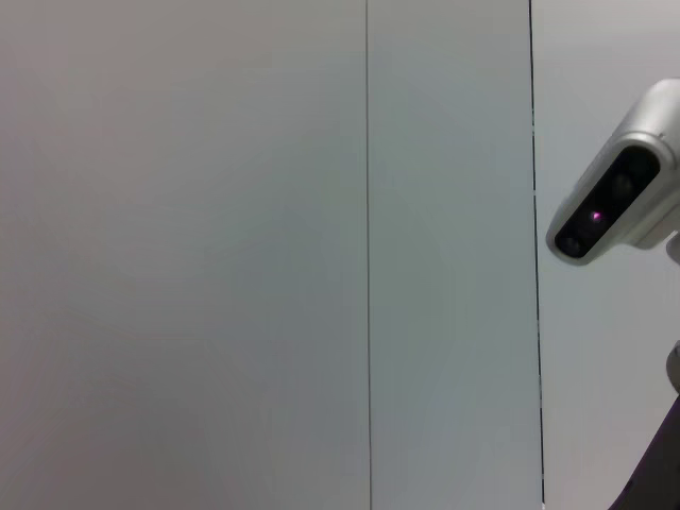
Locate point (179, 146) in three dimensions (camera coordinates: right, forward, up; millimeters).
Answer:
(-99, 419, 72)

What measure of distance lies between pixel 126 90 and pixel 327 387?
27.8 cm

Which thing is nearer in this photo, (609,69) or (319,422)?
(319,422)

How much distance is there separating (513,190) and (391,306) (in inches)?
11.61

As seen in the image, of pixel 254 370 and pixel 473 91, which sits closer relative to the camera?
pixel 254 370

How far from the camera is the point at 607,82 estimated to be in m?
0.816

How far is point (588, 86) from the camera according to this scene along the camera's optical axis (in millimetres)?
827

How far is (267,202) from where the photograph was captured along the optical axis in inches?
18.90

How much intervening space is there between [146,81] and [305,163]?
0.491ft

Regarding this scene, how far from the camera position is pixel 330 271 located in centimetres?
53.7

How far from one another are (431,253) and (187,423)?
12.96 inches

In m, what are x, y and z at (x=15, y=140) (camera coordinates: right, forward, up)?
(-0.166, 0.341, 0.061)

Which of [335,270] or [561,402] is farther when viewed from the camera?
[561,402]

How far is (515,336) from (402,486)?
0.932 feet

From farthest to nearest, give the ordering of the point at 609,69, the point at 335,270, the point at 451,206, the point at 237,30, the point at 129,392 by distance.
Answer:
the point at 609,69
the point at 451,206
the point at 335,270
the point at 237,30
the point at 129,392

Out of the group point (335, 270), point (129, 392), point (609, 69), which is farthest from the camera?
point (609, 69)

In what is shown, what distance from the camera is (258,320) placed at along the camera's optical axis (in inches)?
18.59

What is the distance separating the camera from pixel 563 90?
84.2 centimetres

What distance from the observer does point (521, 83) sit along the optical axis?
82.6 cm

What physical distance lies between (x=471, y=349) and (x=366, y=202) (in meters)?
0.249

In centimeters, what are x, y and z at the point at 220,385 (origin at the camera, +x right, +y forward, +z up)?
(-7.7, 44.4, -8.7)

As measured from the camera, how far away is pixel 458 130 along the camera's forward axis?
27.80 inches

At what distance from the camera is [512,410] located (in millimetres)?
810
